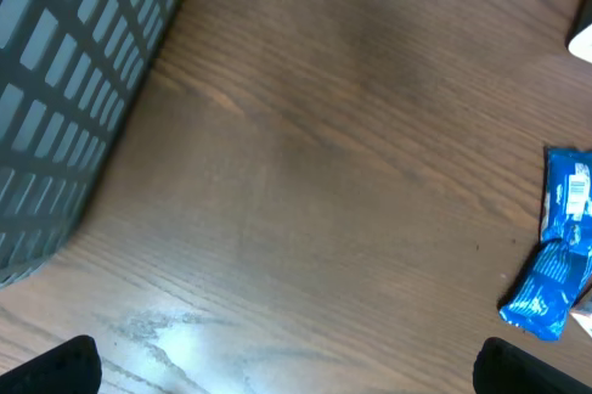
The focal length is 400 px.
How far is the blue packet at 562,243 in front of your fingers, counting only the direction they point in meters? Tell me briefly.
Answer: 0.257 meters more.
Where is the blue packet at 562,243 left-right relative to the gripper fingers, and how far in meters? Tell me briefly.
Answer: Roughly 0.267 meters right for the blue packet at 562,243.
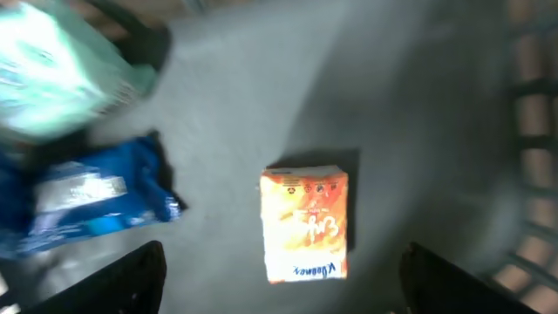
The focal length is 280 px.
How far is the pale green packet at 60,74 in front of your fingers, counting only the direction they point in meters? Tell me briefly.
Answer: 0.060 meters more.
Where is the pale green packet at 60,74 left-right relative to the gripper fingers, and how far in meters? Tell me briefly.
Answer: Roughly 0.099 meters left for the pale green packet at 60,74.
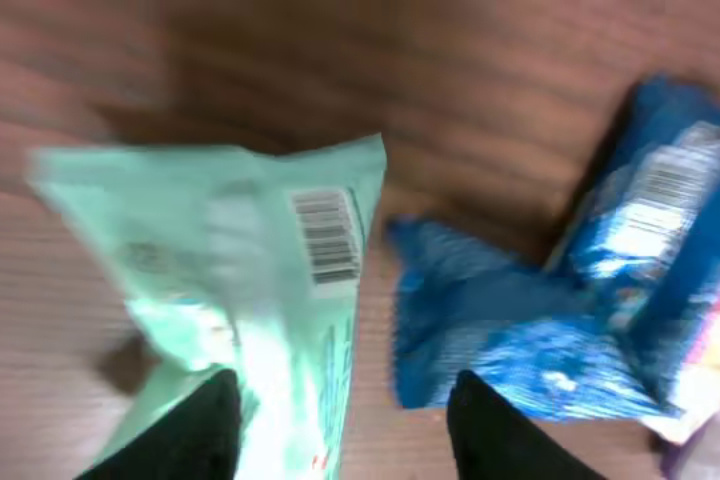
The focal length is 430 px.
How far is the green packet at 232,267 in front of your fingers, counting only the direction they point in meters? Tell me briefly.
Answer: 0.016 meters more.
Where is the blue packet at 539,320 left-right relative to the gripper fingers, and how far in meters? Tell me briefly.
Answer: Roughly 0.060 meters right for the blue packet at 539,320.
